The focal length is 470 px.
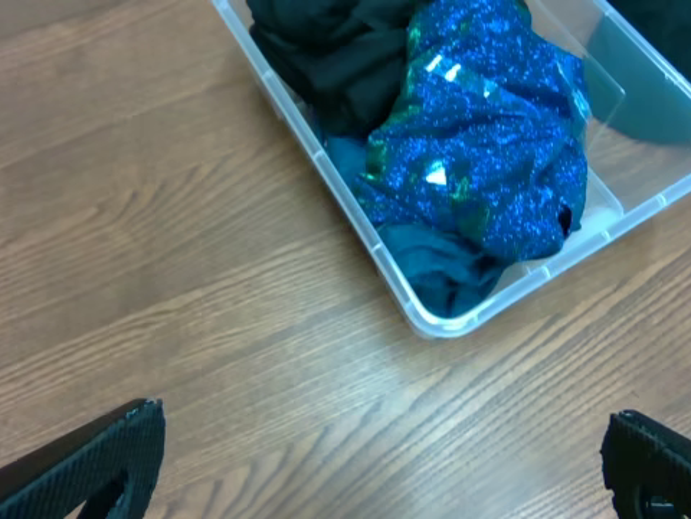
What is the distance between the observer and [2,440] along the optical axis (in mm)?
407

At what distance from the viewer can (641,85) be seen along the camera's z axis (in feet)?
1.161

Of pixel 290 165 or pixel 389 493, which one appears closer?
pixel 389 493

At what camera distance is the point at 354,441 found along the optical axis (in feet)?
1.263

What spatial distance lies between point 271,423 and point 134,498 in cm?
32.0

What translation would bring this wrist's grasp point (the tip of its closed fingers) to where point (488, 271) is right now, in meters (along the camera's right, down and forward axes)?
(0.096, -0.025, 0.234)

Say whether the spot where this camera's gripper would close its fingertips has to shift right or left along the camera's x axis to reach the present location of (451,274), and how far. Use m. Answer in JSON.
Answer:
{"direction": "right", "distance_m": 0.065}

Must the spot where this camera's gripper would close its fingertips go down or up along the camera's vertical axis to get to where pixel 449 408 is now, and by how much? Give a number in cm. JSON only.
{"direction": "down", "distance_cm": 9.2}

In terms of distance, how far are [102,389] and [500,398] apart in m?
0.338

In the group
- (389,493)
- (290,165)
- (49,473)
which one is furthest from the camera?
(290,165)

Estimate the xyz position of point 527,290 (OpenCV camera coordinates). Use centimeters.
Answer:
(11.4, 1.9, 28.2)

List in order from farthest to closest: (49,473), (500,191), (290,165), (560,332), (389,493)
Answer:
1. (290,165)
2. (560,332)
3. (389,493)
4. (500,191)
5. (49,473)

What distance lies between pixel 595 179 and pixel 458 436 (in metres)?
0.280

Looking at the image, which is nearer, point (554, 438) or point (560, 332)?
point (554, 438)

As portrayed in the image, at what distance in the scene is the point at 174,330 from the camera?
0.427 m

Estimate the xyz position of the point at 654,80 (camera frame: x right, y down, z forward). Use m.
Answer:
(0.240, -0.140, 0.342)

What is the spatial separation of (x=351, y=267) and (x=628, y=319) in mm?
257

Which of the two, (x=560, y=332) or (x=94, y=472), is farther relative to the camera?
(x=560, y=332)

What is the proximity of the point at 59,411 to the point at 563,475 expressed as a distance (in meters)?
0.421

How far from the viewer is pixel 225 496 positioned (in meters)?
0.379

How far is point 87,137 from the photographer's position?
19.89 inches

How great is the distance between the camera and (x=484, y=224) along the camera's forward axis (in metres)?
0.300

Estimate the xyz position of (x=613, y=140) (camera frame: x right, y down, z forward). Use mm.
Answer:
(243, -108, 402)

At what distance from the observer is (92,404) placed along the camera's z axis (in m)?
0.411

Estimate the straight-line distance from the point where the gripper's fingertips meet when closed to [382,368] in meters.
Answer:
0.315

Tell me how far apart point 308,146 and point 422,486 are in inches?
10.94

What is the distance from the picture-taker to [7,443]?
0.405 m
